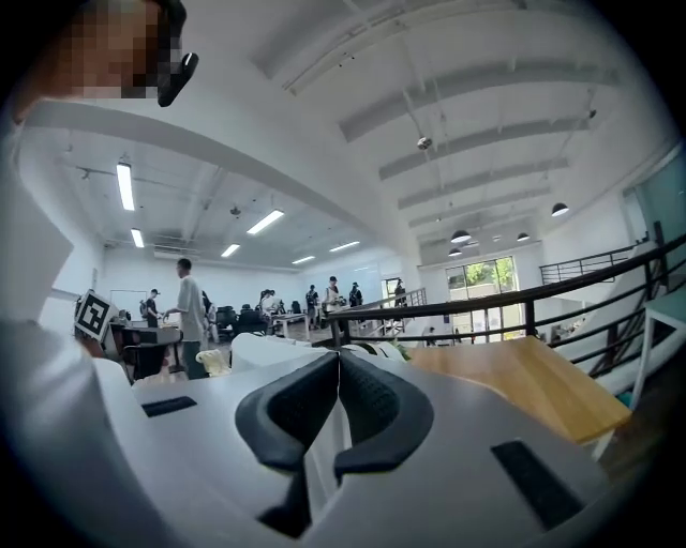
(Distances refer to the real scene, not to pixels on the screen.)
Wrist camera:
Report the point-to-point distance between point 259,264 and point 240,329.
4.56 m

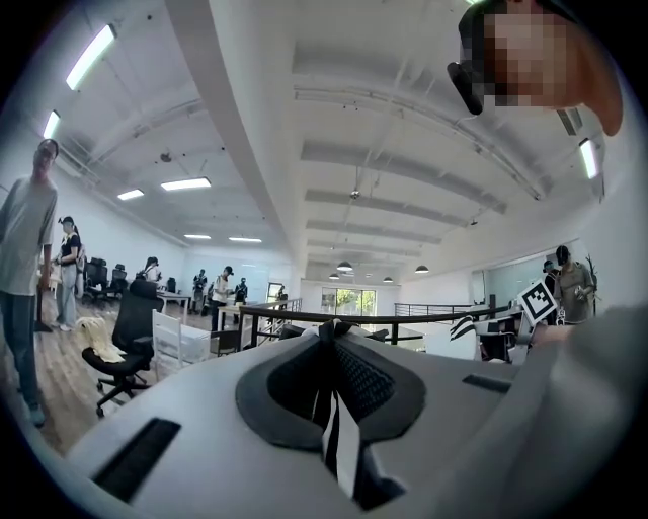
Report the point-to-point distance between point 375,279 and point 256,171.
6.79 m

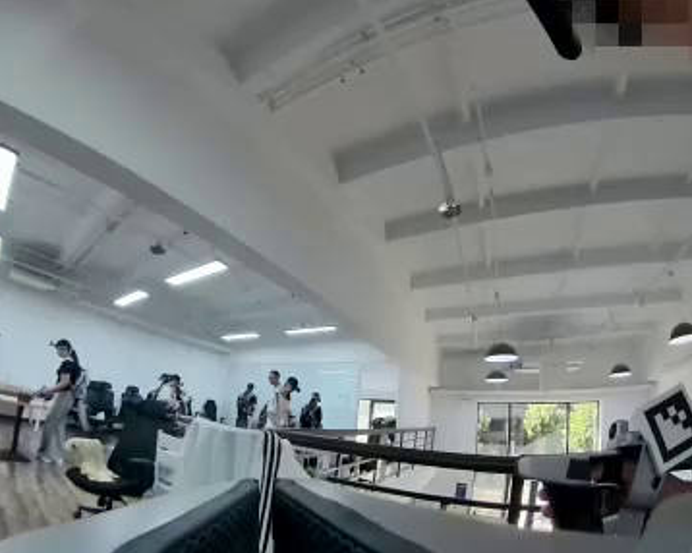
Report the point-to-point distance between point 370,72 and point 308,167.
0.99 m

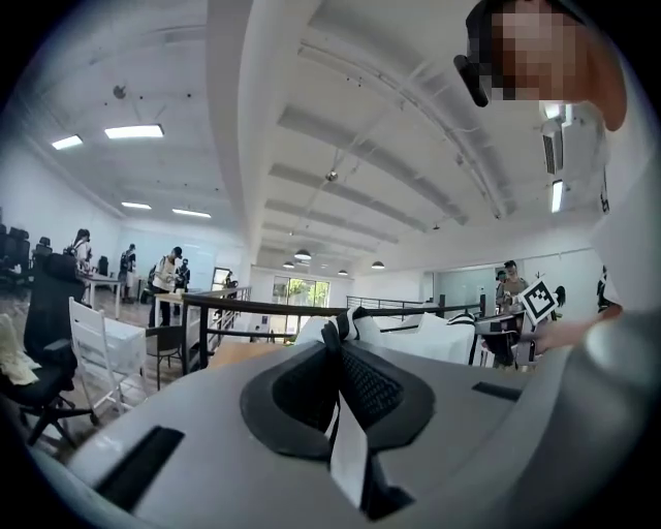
Report the point-to-point distance between point 249,152 and point 339,122.
1.64 m

